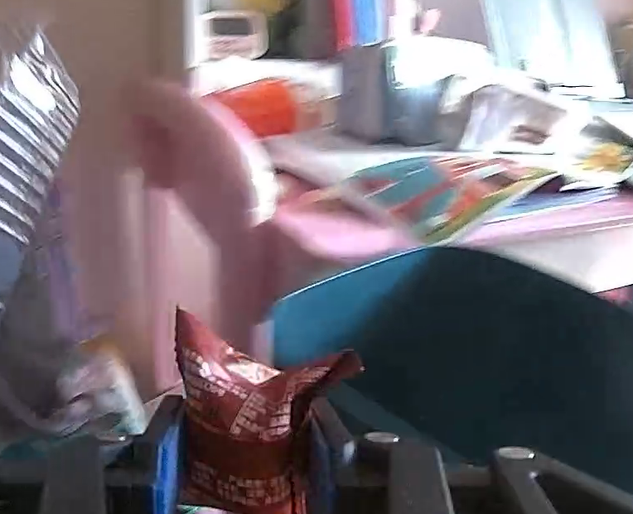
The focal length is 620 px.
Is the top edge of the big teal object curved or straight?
Curved
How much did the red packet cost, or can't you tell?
Unknown
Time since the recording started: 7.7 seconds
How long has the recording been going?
7.7 seconds
Tell me the distance between the camera and the crumpled red snack wrapper at [245, 424].
12 cm
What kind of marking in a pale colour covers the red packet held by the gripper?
Text
